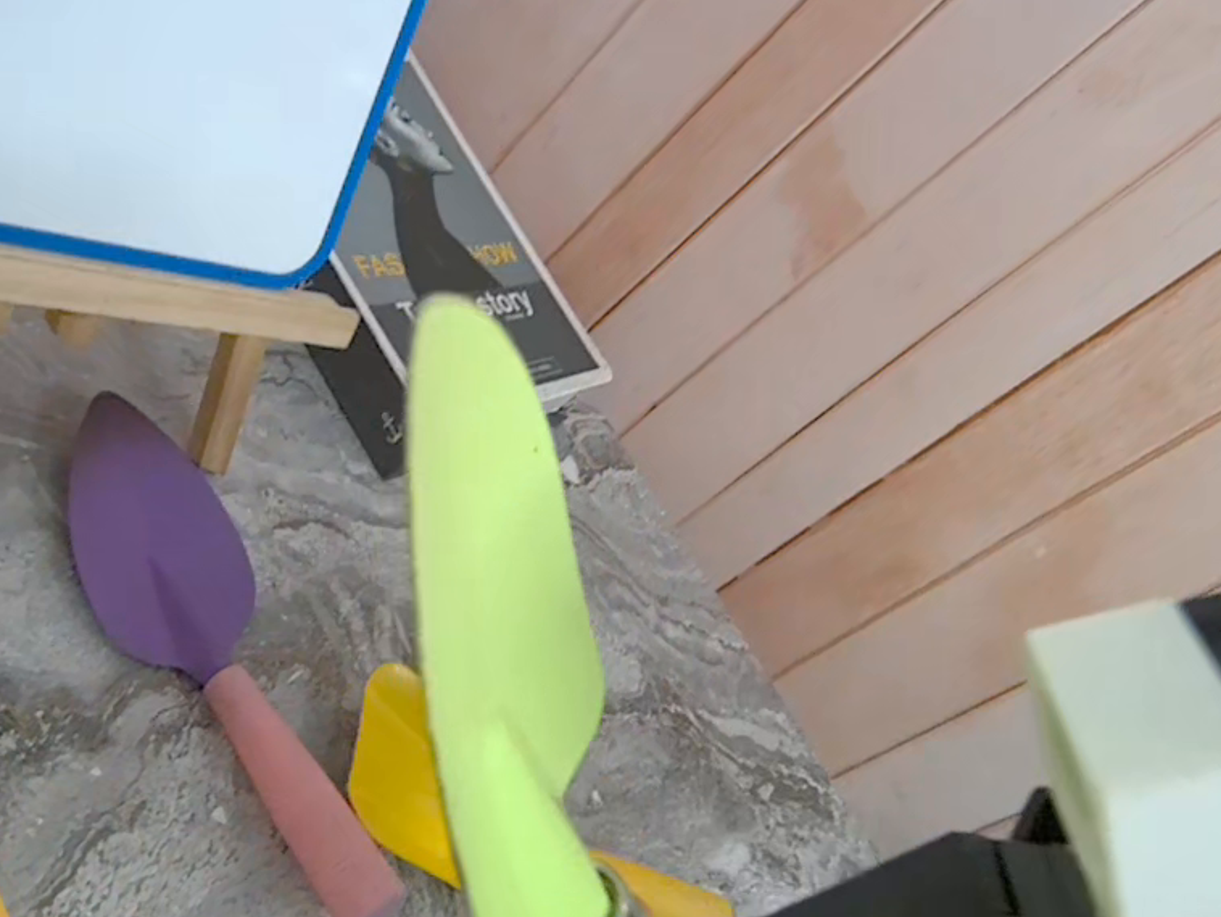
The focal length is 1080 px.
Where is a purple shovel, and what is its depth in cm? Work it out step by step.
Pixel: (157, 540)
Edge pixels: (89, 407), (309, 882)
Size in the image = √((309 − 89)² + (882 − 407)²) = 523 px
Real size ≈ 18.3 cm
Depth = focal length × real size ÷ size in the image = 1080 × 18.3 ÷ 523 = 37.8 cm
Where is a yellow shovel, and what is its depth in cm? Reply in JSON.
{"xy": [393, 782], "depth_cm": 41.3}
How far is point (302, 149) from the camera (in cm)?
38.1
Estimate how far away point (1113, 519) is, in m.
0.602
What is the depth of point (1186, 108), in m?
0.547
